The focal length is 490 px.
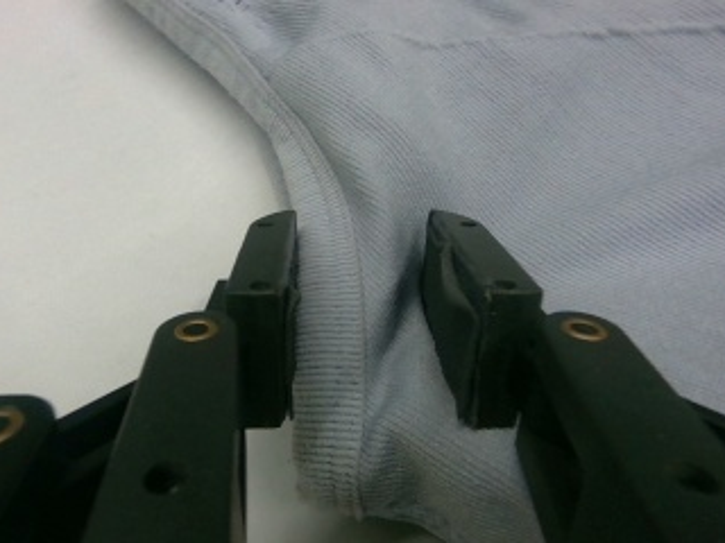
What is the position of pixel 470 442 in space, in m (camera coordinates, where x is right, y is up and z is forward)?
(0.019, -0.031, 0.090)

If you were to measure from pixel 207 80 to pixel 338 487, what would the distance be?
0.435 feet

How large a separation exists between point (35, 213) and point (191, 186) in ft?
0.147

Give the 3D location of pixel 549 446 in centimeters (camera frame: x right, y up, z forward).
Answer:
(2.8, -2.7, 7.7)

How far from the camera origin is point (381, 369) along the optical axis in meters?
0.097

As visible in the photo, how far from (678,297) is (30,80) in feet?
0.659

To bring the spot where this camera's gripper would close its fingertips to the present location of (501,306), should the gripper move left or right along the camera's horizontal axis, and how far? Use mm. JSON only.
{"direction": "right", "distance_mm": 25}

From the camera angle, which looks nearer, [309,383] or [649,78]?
[309,383]

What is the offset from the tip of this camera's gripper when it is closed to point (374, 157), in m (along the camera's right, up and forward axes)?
(0.006, 0.022, 0.009)

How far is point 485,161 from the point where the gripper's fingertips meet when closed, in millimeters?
52

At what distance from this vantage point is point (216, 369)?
0.065 metres

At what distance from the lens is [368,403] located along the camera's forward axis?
91 mm

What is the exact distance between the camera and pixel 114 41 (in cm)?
16.7

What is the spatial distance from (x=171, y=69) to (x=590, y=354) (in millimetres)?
154

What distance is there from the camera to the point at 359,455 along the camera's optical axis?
0.086m

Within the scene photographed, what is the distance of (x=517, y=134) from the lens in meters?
0.142

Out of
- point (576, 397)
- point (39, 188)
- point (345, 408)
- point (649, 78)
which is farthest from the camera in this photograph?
point (649, 78)

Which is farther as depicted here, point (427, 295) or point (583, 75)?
point (583, 75)

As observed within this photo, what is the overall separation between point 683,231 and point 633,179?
1.9 cm

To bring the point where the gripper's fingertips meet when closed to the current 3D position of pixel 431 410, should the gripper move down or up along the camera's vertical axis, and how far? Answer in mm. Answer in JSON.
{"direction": "down", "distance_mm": 31}

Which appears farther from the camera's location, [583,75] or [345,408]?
[583,75]

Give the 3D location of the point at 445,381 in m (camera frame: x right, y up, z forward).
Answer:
(0.016, -0.021, 0.097)

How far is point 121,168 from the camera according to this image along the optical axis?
0.461 feet

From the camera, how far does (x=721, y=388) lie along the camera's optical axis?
10.3cm

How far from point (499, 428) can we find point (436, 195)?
0.193 feet

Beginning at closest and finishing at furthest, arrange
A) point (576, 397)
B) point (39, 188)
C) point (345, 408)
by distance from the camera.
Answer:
1. point (576, 397)
2. point (345, 408)
3. point (39, 188)

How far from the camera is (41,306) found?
0.392ft
